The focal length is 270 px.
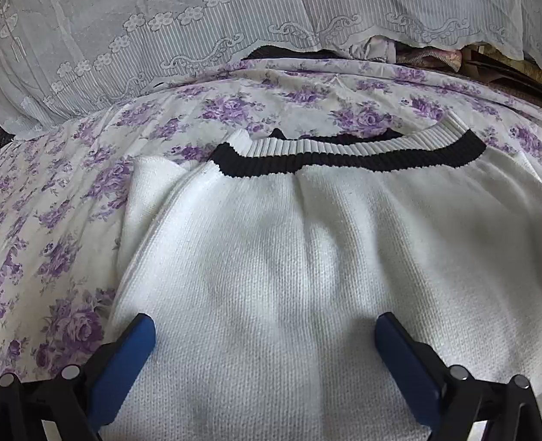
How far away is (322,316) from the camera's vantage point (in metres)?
0.115

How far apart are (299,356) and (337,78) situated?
344 millimetres

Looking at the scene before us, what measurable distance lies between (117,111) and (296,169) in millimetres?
360

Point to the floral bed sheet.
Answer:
(29,261)

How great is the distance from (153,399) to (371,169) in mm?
198

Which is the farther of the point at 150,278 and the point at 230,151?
the point at 230,151

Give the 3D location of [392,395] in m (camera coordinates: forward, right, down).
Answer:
(0.083, 0.051, 0.070)

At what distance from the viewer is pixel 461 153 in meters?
0.196

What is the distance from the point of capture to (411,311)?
0.349 ft

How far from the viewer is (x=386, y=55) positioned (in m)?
0.405

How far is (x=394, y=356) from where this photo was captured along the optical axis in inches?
3.29

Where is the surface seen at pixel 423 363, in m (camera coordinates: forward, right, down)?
(0.066, 0.049, 0.044)

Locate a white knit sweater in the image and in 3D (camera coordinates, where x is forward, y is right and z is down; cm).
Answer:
(332, 271), at (13.0, 3.1, 2.5)

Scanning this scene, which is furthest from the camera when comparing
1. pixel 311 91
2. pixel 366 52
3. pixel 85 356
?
pixel 366 52

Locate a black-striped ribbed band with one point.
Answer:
(348, 158)

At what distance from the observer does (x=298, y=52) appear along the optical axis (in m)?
0.442

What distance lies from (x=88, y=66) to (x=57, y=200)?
0.423 m

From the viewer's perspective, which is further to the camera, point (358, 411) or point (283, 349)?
point (283, 349)

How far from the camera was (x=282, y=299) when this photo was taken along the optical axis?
126mm

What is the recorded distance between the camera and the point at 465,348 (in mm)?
86
